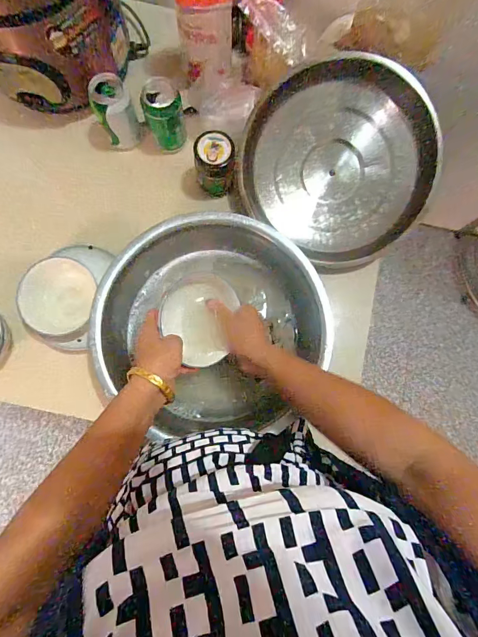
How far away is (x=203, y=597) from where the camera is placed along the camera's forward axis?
0.617 ft

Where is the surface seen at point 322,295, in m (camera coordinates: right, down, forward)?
(0.125, -0.034, 0.548)

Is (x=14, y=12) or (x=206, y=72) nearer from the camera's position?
(x=14, y=12)

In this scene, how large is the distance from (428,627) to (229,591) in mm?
93

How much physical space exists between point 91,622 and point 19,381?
531 mm

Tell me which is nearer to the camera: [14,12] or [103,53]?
[14,12]

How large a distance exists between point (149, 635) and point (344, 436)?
0.263 meters

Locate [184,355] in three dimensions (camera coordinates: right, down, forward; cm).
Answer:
(-7.2, 5.0, 48.9)

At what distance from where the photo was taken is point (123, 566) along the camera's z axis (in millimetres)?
204

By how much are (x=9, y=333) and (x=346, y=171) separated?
0.651m

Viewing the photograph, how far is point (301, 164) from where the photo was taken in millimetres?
674

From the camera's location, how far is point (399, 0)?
0.604m

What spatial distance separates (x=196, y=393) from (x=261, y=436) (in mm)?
181

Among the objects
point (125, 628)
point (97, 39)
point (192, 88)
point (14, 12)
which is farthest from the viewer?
point (192, 88)

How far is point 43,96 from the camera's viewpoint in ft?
1.996

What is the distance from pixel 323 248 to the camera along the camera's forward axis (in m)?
0.679

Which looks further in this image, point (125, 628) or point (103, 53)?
point (103, 53)

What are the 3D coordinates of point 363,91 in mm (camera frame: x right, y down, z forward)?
(203, -369, 596)

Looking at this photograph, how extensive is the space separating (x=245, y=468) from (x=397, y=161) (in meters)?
0.561

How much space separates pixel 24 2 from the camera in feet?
1.652

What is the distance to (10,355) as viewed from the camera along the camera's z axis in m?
0.612

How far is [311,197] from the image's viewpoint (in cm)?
66.1

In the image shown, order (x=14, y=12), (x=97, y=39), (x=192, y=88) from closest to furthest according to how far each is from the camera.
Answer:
(x=14, y=12), (x=97, y=39), (x=192, y=88)
